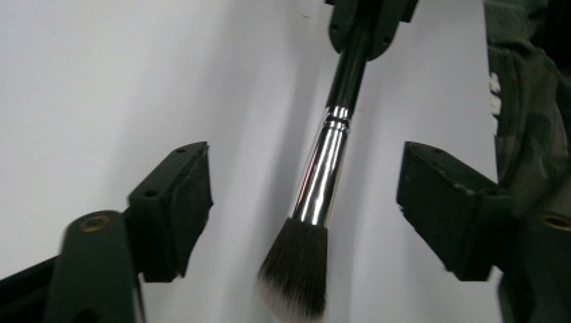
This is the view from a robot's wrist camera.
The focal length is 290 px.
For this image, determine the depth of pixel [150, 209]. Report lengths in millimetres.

approximately 69 millimetres

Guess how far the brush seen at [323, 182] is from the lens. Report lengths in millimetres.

approximately 92 millimetres

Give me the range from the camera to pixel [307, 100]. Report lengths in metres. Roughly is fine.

approximately 0.17 metres

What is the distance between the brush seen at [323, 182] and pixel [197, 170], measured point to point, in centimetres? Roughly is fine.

approximately 4 centimetres

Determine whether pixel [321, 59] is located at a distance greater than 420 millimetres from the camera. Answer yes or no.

no

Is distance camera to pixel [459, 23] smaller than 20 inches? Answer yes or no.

yes

